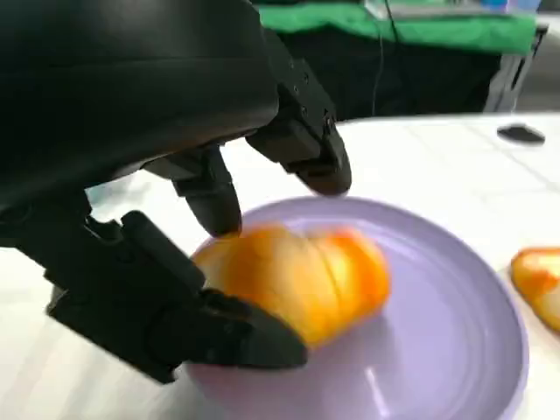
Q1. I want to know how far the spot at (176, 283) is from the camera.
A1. 3.5 inches

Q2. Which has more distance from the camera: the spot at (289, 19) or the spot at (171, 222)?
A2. the spot at (289, 19)

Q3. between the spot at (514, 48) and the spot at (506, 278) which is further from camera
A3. the spot at (514, 48)

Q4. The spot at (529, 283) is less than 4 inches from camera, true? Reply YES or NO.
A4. NO

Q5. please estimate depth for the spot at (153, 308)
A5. 3.5 inches

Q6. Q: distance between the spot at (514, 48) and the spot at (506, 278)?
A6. 26.1 inches

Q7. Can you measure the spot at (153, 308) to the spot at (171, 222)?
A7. 8.8 inches

